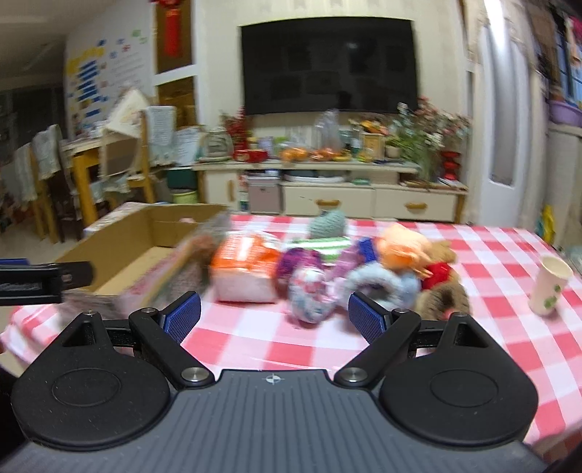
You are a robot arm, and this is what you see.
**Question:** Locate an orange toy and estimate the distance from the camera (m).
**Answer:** 400,247, 0.26m

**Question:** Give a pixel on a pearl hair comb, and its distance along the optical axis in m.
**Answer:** not visible

